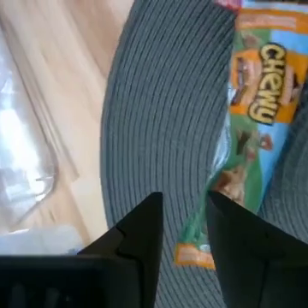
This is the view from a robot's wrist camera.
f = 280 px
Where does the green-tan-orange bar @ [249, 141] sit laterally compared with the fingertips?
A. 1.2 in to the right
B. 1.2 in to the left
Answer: A
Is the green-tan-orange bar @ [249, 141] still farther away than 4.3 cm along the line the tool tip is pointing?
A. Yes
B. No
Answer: B
